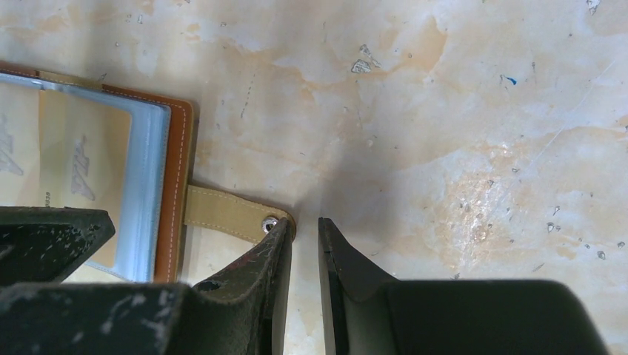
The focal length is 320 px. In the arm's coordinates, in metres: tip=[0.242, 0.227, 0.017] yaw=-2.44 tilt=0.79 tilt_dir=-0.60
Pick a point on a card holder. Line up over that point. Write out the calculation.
Card holder: pixel (197, 206)
Where the gripper would land: (308, 221)
Error right in the picture ≈ -0.059 m
Error up in the picture ≈ 0.004 m
Picture right, in the arm's axes = (cos(yaw), sin(yaw)) = (cos(-2.44), sin(-2.44)) = (-0.764, -0.645)
Picture up, in the arm's axes = (-sin(yaw), cos(yaw)) = (0.645, -0.764)
Move = error right × picture right + error up × picture up = -0.059 × (-0.764, -0.645) + 0.004 × (0.645, -0.764) = (0.048, 0.035) m
Target = tip + move = (0.242, 0.227) + (0.048, 0.035) = (0.290, 0.262) m
Distance to move = √(0.048² + 0.035²) = 0.059 m
Lined up before the move (within 0.02 m)? 0.059 ≥ 0.02, so no
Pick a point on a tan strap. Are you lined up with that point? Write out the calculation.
Tan strap: pixel (218, 211)
Where the gripper would land: (308, 221)
Error right in the picture ≈ -0.048 m
Error up in the picture ≈ 0.002 m
Picture right, in the arm's axes = (cos(yaw), sin(yaw)) = (cos(-2.44), sin(-2.44)) = (-0.764, -0.645)
Picture up, in the arm's axes = (-sin(yaw), cos(yaw)) = (0.645, -0.764)
Move = error right × picture right + error up × picture up = -0.048 × (-0.764, -0.645) + 0.002 × (0.645, -0.764) = (0.038, 0.029) m
Target = tip + move = (0.242, 0.227) + (0.038, 0.029) = (0.280, 0.256) m
Distance to move = √(0.038² + 0.029²) = 0.048 m
Lined up (within 0.02 m)? 0.048 ≥ 0.02, so no
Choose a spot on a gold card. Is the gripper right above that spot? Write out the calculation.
Gold card: pixel (84, 126)
Where the gripper would land: (308, 221)
Error right in the picture ≈ -0.120 m
Error up in the picture ≈ 0.047 m
Picture right, in the arm's axes = (cos(yaw), sin(yaw)) = (cos(-2.44), sin(-2.44)) = (-0.764, -0.645)
Picture up, in the arm's axes = (-sin(yaw), cos(yaw)) = (0.645, -0.764)
Move = error right × picture right + error up × picture up = -0.120 × (-0.764, -0.645) + 0.047 × (0.645, -0.764) = (0.122, 0.041) m
Target = tip + move = (0.242, 0.227) + (0.122, 0.041) = (0.364, 0.268) m
Distance to move = √(0.122² + 0.041²) = 0.129 m
Lined up (within 0.02 m)? 0.129 ≥ 0.02, so no
